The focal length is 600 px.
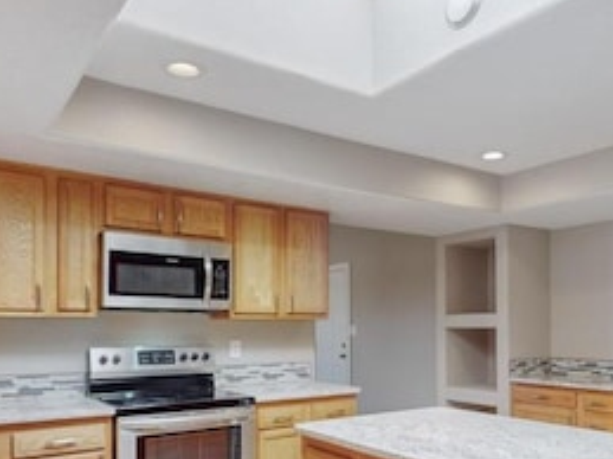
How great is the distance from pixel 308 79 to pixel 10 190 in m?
1.61

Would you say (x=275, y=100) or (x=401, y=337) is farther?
(x=401, y=337)

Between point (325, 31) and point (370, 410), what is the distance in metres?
3.83

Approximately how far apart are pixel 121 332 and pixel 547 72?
2.62 meters

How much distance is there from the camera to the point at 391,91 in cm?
279

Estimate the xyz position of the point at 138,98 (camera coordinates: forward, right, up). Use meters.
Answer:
(2.90, -0.76, 0.56)

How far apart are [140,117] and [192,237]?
88cm

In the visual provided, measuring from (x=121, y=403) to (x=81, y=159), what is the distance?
1.24 m

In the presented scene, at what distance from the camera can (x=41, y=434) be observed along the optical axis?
2.72 metres

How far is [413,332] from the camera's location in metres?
5.76

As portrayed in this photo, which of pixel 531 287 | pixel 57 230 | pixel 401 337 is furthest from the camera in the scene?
pixel 401 337

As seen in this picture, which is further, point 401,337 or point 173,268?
point 401,337

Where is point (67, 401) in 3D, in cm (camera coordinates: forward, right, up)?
(318, -129, -95)

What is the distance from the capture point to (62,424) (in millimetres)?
2774

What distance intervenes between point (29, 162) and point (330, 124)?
1516 mm

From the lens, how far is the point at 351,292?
18.8 feet

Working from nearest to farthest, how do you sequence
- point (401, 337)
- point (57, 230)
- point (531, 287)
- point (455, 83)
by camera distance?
point (455, 83), point (57, 230), point (531, 287), point (401, 337)

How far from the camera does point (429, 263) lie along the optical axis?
5.84 m

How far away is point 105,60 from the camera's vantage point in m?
2.54

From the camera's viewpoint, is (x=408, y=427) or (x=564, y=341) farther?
(x=564, y=341)

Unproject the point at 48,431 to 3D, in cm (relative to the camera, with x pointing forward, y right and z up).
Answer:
(273, -120, -96)

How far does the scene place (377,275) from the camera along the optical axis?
5.89m

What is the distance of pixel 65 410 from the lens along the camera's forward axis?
2879mm
